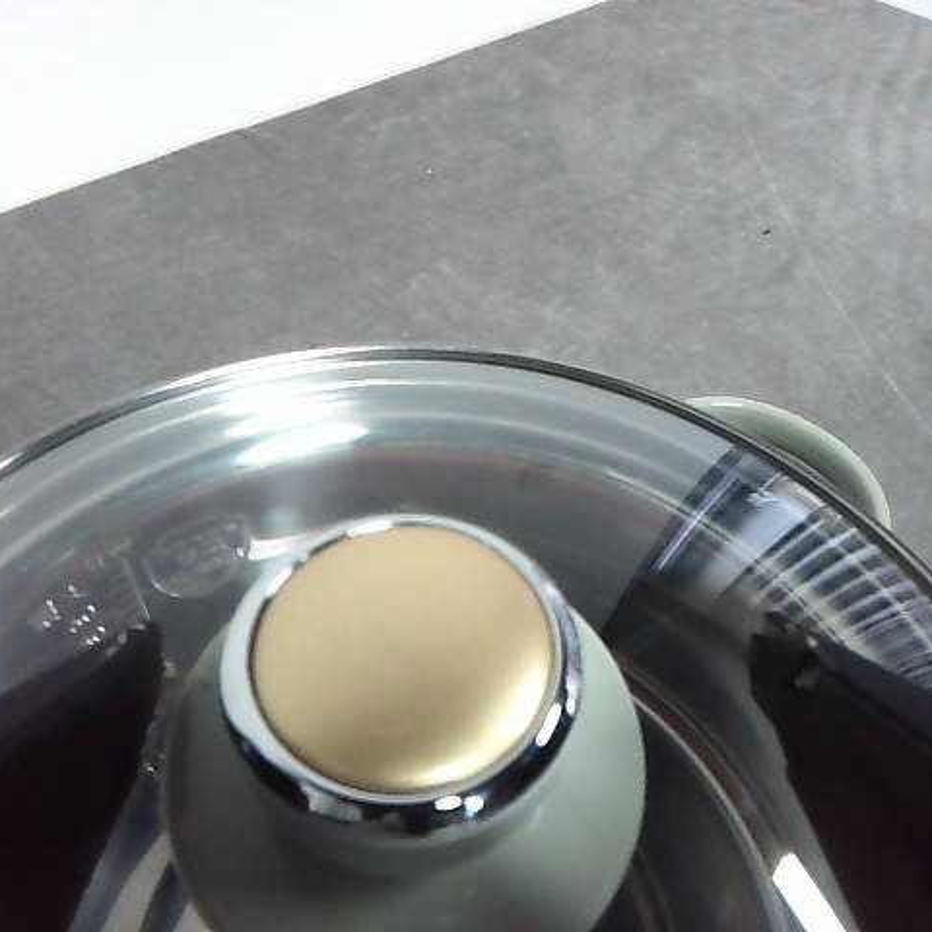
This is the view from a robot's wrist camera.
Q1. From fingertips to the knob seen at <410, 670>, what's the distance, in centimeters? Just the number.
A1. 2.4

